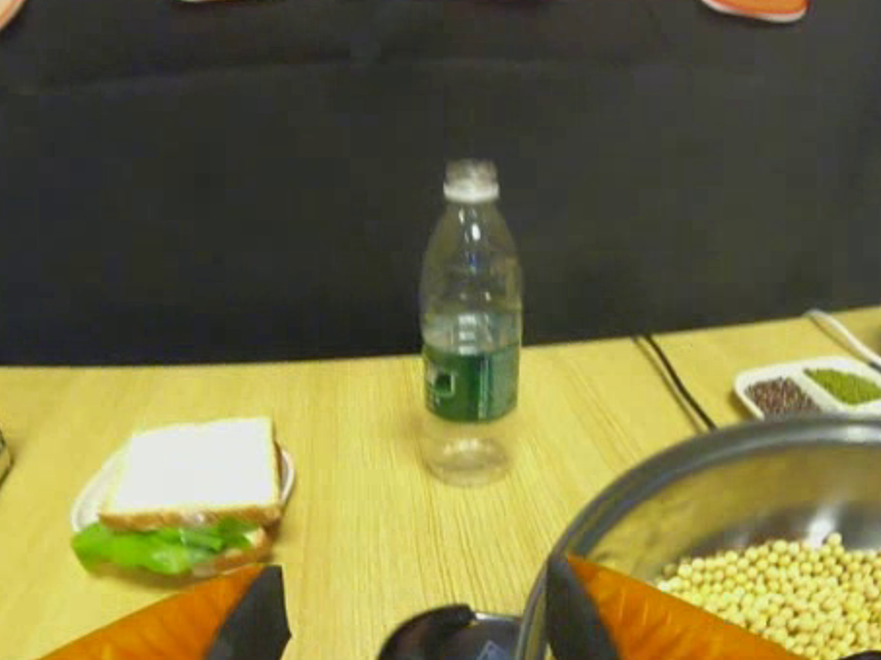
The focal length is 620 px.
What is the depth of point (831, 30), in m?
0.53
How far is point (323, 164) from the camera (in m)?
0.56
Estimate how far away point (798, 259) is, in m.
0.64
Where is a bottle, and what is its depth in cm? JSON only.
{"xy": [467, 263], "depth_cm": 31.7}
